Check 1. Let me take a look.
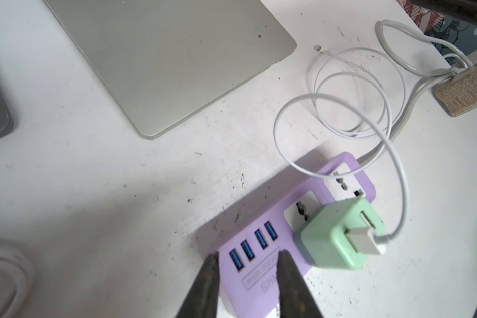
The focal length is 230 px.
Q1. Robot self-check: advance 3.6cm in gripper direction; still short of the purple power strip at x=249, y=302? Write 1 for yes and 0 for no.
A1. 0

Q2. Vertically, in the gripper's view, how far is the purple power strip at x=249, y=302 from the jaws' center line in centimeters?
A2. down 6.6cm

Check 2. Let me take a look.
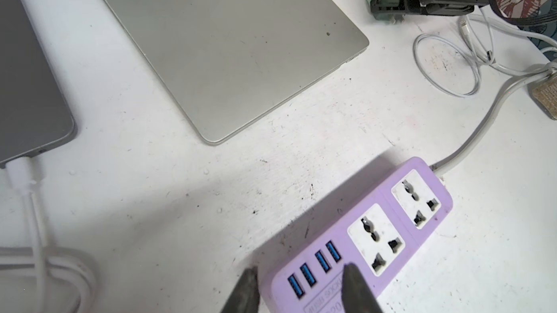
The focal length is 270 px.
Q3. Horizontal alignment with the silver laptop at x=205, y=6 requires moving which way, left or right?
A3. left

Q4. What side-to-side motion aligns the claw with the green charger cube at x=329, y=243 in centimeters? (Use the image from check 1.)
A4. right 4.9cm

